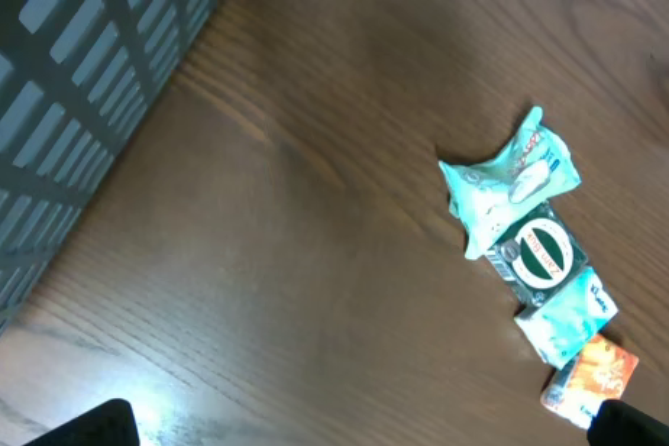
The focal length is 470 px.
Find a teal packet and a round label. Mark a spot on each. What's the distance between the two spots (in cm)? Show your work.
Teal packet: at (498, 187), depth ≈ 35.5 cm
Round label: at (545, 261), depth ≈ 37.6 cm
Gap across the image ≈ 7.1 cm
Depth gap = 37.6 − 35.5 = 2.1 cm
Total distance = √(gap across the image² + depth gap²) = √(7.1² + 2.1²) = 7.4 cm
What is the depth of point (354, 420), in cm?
36.4
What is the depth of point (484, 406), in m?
0.390
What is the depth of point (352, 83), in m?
0.364
